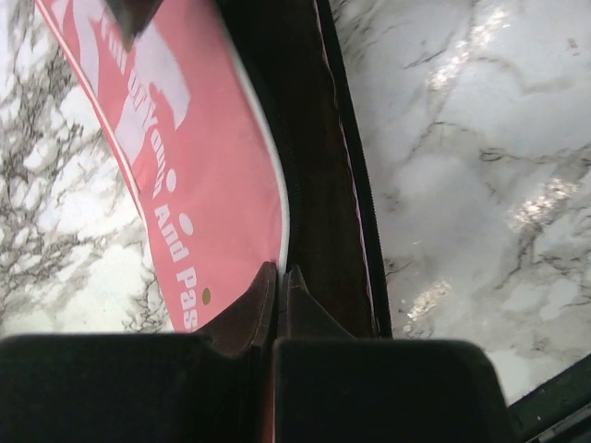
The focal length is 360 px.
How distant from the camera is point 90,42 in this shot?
232 mm

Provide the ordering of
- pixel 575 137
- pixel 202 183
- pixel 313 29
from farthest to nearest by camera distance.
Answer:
pixel 313 29 → pixel 575 137 → pixel 202 183

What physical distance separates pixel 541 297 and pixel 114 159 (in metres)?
0.311

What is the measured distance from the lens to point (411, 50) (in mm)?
218

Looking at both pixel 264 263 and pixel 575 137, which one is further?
pixel 575 137

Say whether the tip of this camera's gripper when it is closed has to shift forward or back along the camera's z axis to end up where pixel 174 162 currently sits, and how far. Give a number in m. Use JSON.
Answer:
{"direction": "forward", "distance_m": 0.038}

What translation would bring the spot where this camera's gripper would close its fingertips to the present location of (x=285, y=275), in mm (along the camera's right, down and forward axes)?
(2, -1, -19)

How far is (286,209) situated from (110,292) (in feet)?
0.729

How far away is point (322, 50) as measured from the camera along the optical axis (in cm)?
22.9

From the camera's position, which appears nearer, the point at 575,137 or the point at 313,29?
the point at 575,137

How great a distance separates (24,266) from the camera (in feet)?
1.034

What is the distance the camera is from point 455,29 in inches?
8.28

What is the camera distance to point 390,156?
227mm

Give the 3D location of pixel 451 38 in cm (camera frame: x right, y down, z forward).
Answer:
(9.0, -11.1, 21.1)

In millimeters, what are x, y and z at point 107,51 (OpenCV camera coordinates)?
(-117, -107, 220)

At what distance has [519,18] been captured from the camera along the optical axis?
0.201m

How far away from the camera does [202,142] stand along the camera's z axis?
6.53 inches

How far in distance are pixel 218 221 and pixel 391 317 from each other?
13.5 cm

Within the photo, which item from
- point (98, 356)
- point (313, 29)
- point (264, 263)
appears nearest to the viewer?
point (98, 356)

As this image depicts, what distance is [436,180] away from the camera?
0.725ft

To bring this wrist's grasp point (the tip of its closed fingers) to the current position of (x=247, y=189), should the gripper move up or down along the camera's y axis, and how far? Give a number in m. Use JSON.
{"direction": "up", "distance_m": 0.034}

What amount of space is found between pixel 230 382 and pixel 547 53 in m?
0.242

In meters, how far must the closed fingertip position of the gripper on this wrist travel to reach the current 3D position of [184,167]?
0.077

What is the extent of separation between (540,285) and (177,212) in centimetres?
21.2

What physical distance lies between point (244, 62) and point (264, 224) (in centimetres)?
6.7

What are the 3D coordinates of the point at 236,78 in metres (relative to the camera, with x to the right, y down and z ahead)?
(-0.025, -0.060, 0.147)

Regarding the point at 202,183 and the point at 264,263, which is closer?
the point at 264,263
